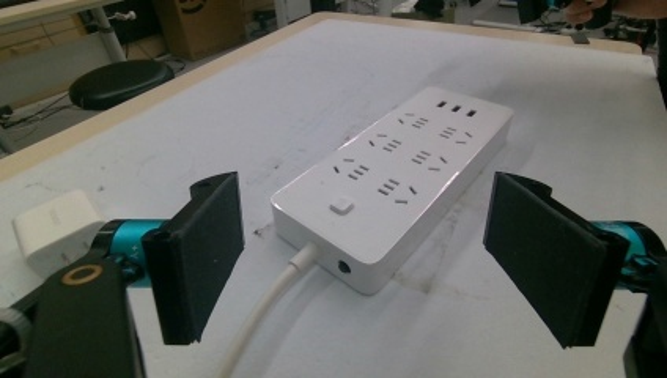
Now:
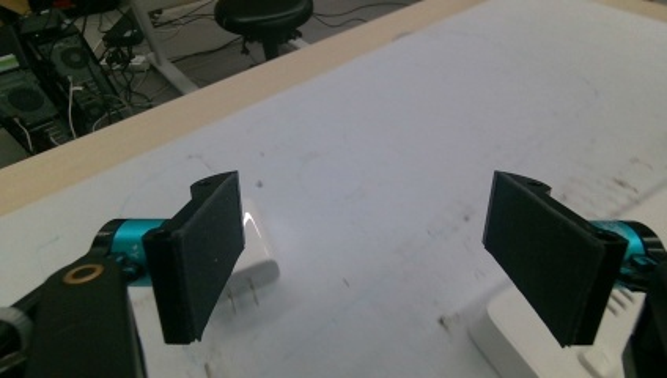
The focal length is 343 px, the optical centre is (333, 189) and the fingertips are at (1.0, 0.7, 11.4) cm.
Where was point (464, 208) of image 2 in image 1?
[275, 161]
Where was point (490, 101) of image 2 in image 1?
[296, 94]
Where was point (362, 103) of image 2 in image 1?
[194, 115]
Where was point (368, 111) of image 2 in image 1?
[199, 119]
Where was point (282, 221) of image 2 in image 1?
[121, 207]
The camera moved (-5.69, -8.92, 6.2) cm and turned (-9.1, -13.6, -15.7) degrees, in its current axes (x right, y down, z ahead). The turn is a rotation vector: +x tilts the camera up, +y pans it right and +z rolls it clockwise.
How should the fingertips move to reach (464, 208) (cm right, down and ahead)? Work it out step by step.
Match in image 1: (275, 161)
Lens distortion: small
With the camera's turn undone = (275, 161) rotated by (9.1, 13.6, 15.7) degrees = (373, 102)
Shift in y = 102 − 208 = -106 px
Pixels from centre = 102 − 189 = -87 px
Depth = (focal length × move down − pixels from centre × move ahead) ÷ shift = (343 × (-8.92) − (-87) × 6.2) ÷ (-106) = (-3059.56 − (-539.4)) ÷ (-106) = -2520.16 ÷ (-106) = 23.8 cm
Right of the camera = (x − centre x) × depth ÷ focal length = (464 − 333) × 23.8 ÷ 343 = 9.1 cm
Down from the camera = (y − centre y) × depth ÷ focal length = (208 − 189) × 23.8 ÷ 343 = 1.3 cm
Offset = (right, down, depth) − fingertips = (9.1, 1.3, 23.8) − (1.0, 0.7, 11.4) = (8.1, 0.6, 12.4) cm
Between the fingers? no
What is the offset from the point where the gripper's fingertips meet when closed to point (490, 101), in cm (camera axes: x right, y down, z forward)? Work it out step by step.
Match in image 1: (296, 94)
Lens distortion: small
With the camera's turn undone = (296, 94) rotated by (9.1, 13.6, 15.7) degrees = (414, 35)
Shift in x = 414 − 490 = -76 px
Pixels from centre = 414 − 333 = 81 px
Depth = (focal length × move right − pixels from centre × move ahead) ÷ shift = (343 × (-5.69) − 81 × 6.2) ÷ (-76) = (-1951.67 − 502.2) ÷ (-76) = -2453.87 ÷ (-76) = 32.3 cm
Right of the camera = (x − centre x) × depth ÷ focal length = (490 − 333) × 32.3 ÷ 343 = 14.8 cm
Down from the camera = (y − centre y) × depth ÷ focal length = (101 − 189) × 32.3 ÷ 343 = -8.3 cm
Offset = (right, down, depth) − fingertips = (14.8, -8.3, 32.3) − (1.0, 0.7, 11.4) = (13.8, -9.0, 20.9) cm
Between the fingers? no
